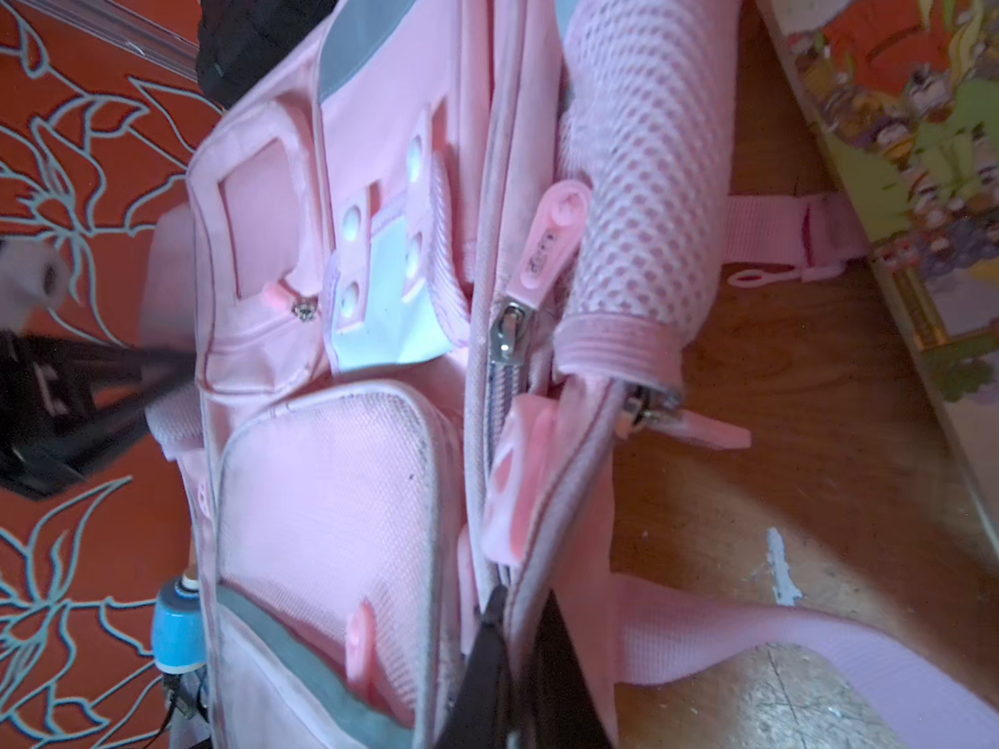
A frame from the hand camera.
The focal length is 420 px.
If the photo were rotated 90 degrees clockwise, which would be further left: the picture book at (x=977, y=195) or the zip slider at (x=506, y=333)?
the zip slider
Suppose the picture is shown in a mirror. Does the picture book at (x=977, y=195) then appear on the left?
yes
